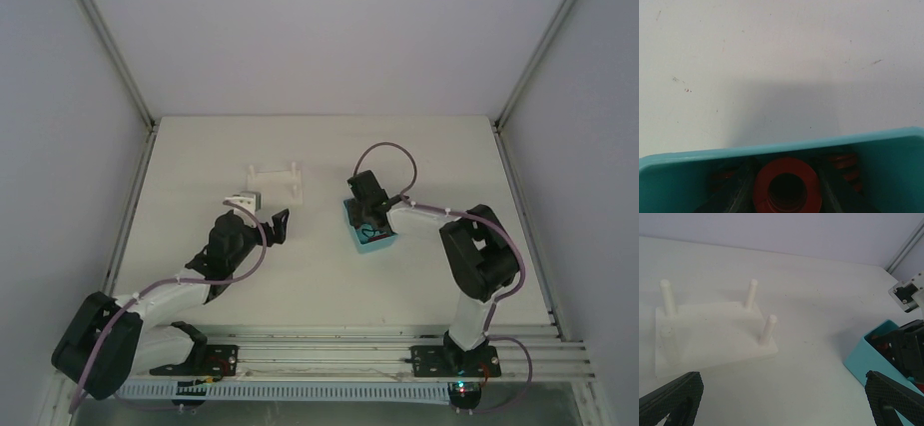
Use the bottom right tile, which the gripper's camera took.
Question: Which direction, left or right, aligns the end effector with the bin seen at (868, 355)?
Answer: right

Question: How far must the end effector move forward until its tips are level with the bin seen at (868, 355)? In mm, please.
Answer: 137

